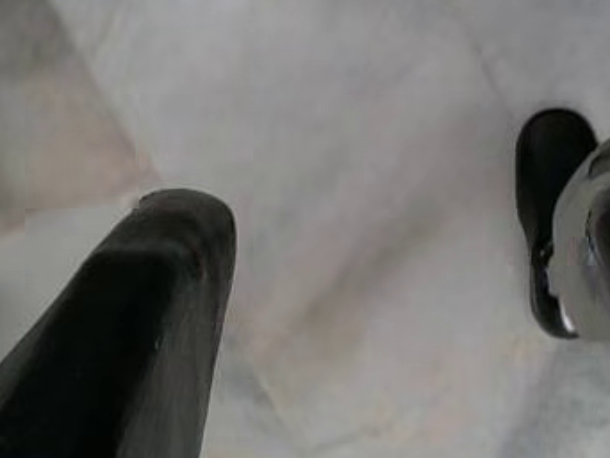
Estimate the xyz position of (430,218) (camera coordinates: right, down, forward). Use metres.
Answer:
(0.110, -0.009, 0.629)

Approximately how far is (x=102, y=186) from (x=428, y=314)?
32.5 centimetres

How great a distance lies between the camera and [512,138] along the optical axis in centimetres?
60.3

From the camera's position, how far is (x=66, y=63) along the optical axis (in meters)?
0.689

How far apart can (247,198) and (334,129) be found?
0.336ft

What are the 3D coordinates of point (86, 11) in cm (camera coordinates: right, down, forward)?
(-20.0, -20.0, 67.6)

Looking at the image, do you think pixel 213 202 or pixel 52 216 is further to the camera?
pixel 52 216

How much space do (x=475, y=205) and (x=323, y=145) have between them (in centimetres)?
14.3

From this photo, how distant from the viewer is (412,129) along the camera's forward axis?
0.621 metres

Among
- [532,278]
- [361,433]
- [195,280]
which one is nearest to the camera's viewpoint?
[195,280]

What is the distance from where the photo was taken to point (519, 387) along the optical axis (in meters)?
0.631

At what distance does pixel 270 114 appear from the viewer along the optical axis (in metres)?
0.649

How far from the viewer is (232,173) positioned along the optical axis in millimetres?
665

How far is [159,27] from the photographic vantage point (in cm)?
66.1

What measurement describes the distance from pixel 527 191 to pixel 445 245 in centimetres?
8.7

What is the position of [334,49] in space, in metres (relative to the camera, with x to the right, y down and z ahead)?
(0.026, -0.157, 0.626)

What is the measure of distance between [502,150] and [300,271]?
8.23 inches

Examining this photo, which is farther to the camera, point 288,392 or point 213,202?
point 288,392

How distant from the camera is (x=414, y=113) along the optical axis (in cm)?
61.9

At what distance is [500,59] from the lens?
59.5cm

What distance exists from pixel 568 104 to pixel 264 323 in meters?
0.332

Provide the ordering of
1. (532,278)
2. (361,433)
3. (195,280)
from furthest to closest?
(361,433)
(532,278)
(195,280)

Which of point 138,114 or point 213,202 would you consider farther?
point 138,114
